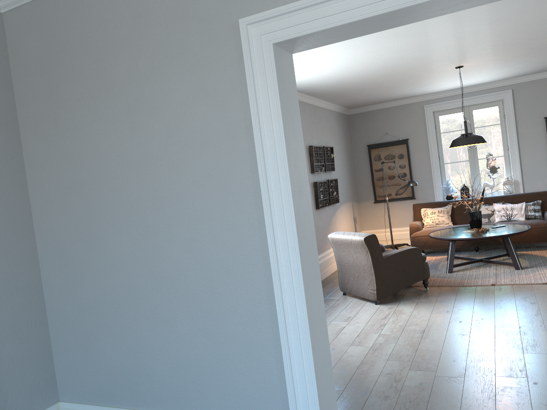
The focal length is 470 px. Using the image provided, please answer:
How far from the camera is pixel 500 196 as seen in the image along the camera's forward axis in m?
7.74

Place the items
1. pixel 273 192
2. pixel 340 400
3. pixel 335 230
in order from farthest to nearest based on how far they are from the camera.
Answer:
pixel 335 230, pixel 340 400, pixel 273 192

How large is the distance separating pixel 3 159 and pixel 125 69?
0.91m

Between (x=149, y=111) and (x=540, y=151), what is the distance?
24.8 feet

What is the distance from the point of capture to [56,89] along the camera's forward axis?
8.57ft

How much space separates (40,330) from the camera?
275 cm

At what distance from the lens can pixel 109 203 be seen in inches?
99.3

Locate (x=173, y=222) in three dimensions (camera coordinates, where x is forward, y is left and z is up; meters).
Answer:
(2.36, 0.50, -0.10)

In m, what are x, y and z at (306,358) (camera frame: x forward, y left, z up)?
(2.10, -0.15, -0.69)

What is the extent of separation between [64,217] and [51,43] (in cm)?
96

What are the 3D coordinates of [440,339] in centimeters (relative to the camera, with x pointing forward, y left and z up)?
(398, -141, -115)

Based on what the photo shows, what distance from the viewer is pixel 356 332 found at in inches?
174

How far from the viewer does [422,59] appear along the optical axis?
571 centimetres

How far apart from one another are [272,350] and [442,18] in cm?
341

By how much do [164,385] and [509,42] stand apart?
5.23m

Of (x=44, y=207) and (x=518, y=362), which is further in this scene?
(x=518, y=362)

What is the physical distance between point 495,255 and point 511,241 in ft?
2.14

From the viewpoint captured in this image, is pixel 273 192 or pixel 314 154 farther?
pixel 314 154

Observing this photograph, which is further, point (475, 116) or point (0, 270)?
point (475, 116)

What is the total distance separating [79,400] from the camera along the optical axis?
2.75 metres

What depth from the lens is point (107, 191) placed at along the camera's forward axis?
99.3 inches

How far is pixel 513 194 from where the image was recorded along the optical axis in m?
7.67

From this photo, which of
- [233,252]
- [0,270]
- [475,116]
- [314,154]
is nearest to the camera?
[233,252]
